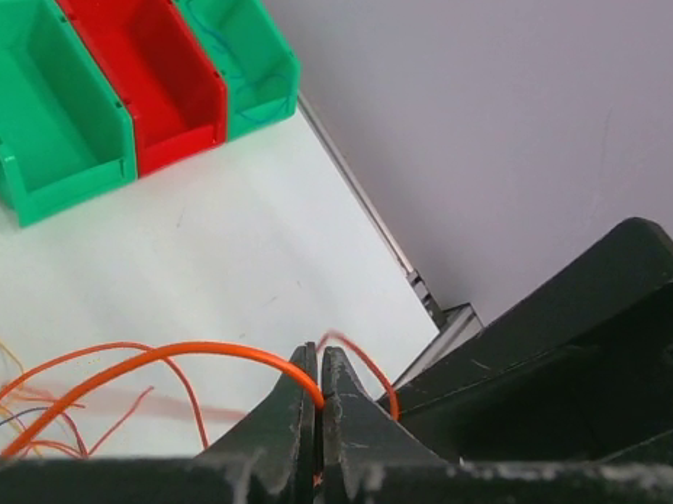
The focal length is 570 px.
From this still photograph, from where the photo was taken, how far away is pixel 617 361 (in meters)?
0.156

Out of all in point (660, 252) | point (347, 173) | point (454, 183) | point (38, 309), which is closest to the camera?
point (660, 252)

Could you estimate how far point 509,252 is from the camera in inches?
30.51

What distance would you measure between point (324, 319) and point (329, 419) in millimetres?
590

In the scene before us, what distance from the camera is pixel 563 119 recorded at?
2.172 ft

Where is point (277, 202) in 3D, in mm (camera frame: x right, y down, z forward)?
(-72, -60, 699)

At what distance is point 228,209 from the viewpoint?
650 mm

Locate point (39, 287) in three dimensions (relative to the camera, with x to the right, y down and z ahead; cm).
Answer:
(-26.3, 3.2, 49.3)

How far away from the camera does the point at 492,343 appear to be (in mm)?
159

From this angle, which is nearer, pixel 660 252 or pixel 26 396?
pixel 660 252

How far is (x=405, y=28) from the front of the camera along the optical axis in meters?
0.726

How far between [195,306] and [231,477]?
564mm

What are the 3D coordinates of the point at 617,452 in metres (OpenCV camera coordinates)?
(0.073, 0.052, 0.145)

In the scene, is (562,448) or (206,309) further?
(206,309)

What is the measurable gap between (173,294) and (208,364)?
79 mm

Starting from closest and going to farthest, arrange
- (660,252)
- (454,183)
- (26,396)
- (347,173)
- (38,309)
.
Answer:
1. (660,252)
2. (26,396)
3. (38,309)
4. (454,183)
5. (347,173)

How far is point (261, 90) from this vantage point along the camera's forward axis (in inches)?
28.56

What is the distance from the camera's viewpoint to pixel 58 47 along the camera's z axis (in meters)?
0.527

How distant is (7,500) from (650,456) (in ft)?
0.460

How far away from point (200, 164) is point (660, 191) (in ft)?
1.689

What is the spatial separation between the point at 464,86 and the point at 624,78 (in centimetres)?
18.0

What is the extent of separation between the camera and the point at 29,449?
445 mm

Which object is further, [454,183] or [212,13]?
[454,183]
